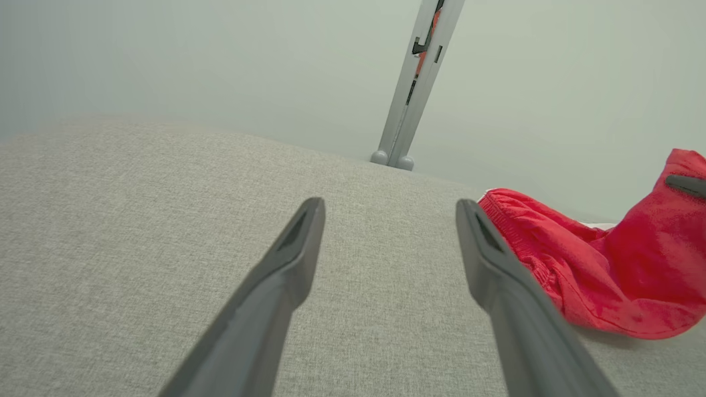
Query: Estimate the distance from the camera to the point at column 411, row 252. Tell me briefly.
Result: Estimated at 30.5 cm.
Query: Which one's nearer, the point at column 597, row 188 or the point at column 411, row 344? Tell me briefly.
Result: The point at column 411, row 344, it seems.
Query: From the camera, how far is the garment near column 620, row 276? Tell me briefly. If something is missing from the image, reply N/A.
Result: Roughly 26.8 cm from the viewpoint.
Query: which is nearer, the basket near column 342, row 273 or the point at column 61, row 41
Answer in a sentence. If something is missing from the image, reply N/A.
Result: N/A
